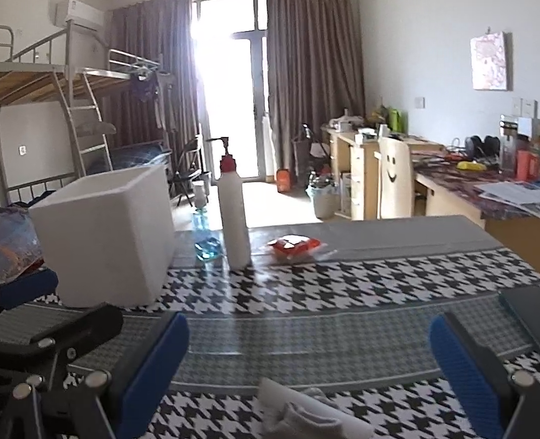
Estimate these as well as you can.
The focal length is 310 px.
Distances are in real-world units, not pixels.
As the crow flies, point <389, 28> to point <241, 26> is 201 centimetres.
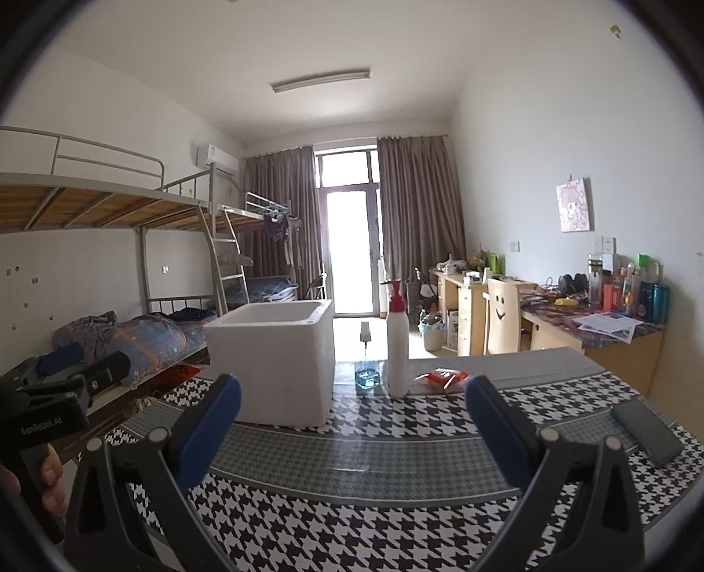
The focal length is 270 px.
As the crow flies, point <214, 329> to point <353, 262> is 377 centimetres.
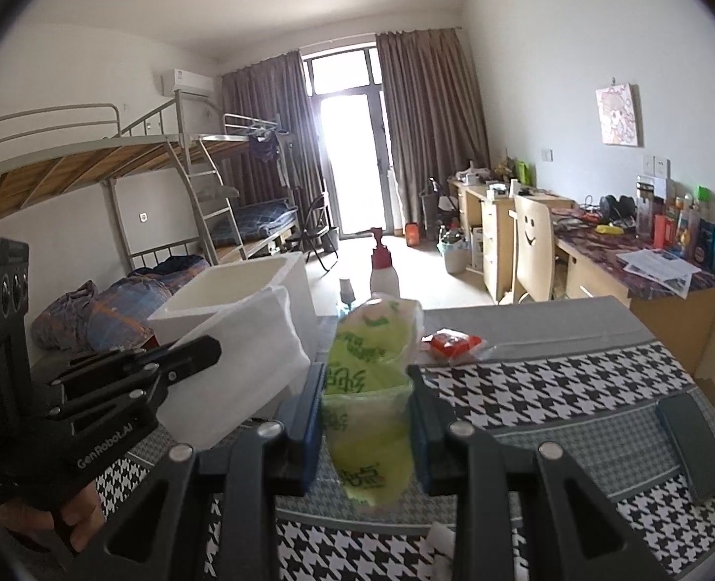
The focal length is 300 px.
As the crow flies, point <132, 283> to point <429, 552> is 166 centimetres.
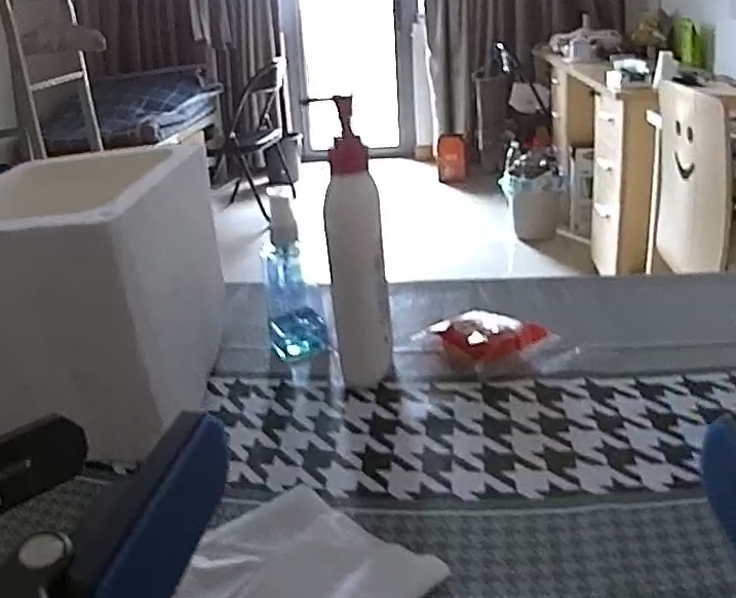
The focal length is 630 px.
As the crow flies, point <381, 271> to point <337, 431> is 11 centimetres.
